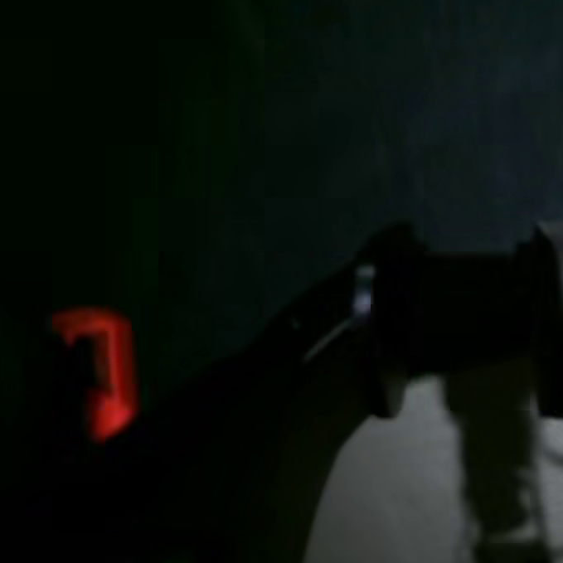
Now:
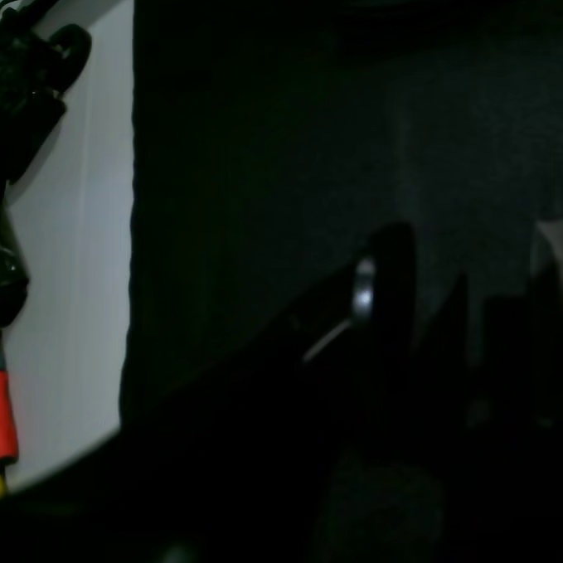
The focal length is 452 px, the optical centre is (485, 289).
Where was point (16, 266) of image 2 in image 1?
out of view
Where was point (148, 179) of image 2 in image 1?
out of view
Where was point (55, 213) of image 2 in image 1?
out of view
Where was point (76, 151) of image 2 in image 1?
out of view
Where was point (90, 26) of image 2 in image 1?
out of view
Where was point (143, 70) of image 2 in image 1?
out of view
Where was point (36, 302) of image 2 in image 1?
out of view
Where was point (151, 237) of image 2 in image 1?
out of view
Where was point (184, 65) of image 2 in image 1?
out of view
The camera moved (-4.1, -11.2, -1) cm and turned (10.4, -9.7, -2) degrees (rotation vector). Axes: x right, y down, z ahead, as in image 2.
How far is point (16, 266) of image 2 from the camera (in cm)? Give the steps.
Match in image 1: out of view, so can't triangulate
Estimated depth ≈ 38.3 cm
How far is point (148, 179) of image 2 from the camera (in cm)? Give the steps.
Match in image 1: out of view, so can't triangulate
Estimated depth ≈ 34.5 cm
